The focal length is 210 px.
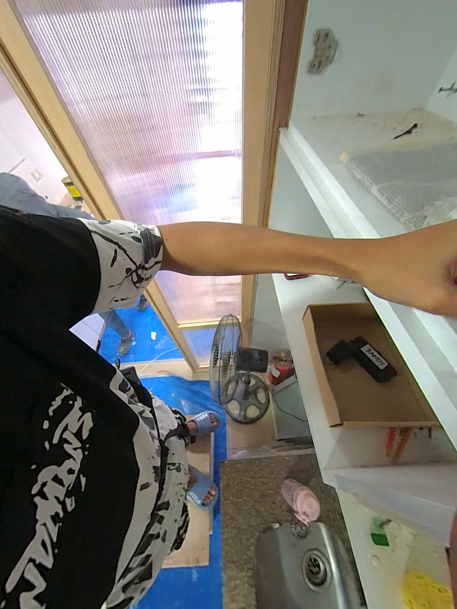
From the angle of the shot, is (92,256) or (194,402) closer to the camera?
(92,256)

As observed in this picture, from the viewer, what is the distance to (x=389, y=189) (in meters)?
0.26

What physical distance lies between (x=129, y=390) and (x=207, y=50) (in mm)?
780

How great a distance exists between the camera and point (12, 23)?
0.36 metres

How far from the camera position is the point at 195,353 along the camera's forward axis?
1900 millimetres

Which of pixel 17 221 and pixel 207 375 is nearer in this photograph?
pixel 17 221

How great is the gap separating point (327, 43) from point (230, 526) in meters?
1.41

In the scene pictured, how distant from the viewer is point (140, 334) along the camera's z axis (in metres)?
2.43

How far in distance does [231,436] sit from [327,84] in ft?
6.77

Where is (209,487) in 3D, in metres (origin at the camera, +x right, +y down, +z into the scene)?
(-0.100, 0.943, 1.057)

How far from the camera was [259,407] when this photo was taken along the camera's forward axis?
1.81 m

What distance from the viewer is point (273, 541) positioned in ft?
3.18

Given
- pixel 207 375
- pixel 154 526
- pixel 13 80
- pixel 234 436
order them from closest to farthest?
pixel 154 526
pixel 13 80
pixel 234 436
pixel 207 375

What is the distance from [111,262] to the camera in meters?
0.23

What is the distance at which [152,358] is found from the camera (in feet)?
7.25

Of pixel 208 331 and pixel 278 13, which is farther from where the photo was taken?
pixel 208 331

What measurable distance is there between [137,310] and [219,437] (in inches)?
67.50

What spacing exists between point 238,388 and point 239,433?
14.21 inches

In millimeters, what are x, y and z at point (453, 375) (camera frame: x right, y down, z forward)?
(177, 55, 162)

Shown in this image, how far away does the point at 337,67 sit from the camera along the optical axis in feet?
1.36

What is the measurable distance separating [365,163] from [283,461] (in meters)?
1.06

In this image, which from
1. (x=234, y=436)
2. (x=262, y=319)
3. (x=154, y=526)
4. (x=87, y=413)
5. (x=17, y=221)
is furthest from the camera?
(x=234, y=436)

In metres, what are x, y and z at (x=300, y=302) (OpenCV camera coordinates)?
(0.216, -0.005, 0.621)
